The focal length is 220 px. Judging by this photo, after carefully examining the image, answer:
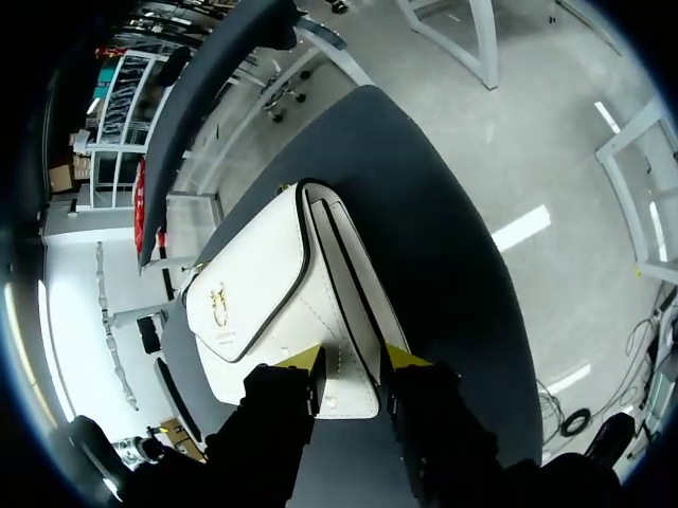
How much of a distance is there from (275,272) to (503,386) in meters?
0.157

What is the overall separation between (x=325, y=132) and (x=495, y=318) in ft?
0.594

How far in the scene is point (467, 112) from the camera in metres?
0.681

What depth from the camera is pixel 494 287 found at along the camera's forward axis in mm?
109

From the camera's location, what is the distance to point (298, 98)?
3.566 ft

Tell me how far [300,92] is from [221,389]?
5.165 ft

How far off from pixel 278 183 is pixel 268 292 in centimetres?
12.2

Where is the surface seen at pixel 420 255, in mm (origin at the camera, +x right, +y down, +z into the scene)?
(42, -4, 131)

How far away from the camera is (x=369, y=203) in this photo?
0.146 meters

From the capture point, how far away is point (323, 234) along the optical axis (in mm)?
112

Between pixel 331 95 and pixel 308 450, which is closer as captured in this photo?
pixel 308 450

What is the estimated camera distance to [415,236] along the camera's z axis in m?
0.132

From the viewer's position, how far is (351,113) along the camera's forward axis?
0.147 metres

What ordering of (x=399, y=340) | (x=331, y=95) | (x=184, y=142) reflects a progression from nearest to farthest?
(x=399, y=340) < (x=184, y=142) < (x=331, y=95)

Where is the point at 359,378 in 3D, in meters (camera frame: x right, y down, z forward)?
(0.004, 0.053, 0.092)

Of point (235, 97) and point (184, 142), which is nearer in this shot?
point (184, 142)

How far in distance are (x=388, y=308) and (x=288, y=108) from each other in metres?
1.544

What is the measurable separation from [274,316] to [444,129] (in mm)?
954

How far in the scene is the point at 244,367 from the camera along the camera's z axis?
13.7cm

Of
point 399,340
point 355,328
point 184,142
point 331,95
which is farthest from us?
point 331,95

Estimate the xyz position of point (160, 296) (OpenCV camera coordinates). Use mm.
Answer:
(-2921, 532, 2482)

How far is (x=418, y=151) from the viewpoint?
12.5 cm
